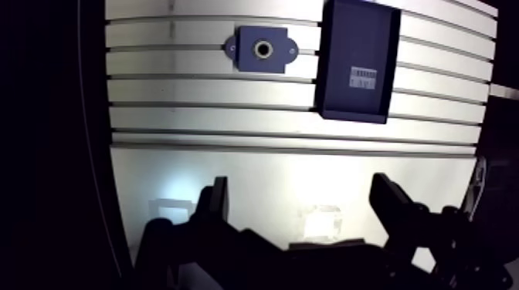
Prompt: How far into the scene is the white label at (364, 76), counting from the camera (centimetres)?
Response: Somewhere near 48.2 centimetres.

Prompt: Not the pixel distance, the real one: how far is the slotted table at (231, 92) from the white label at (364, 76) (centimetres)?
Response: Just about 23.4 centimetres.

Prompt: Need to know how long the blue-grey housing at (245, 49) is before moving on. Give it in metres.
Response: I'd put the blue-grey housing at (245, 49) at 0.125 metres.

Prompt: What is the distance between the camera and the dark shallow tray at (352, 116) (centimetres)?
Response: I'd say 48.5 centimetres.

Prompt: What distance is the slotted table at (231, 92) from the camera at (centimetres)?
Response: Around 49.6 centimetres.

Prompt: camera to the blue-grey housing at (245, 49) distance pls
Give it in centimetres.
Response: About 44.6 centimetres from the camera.

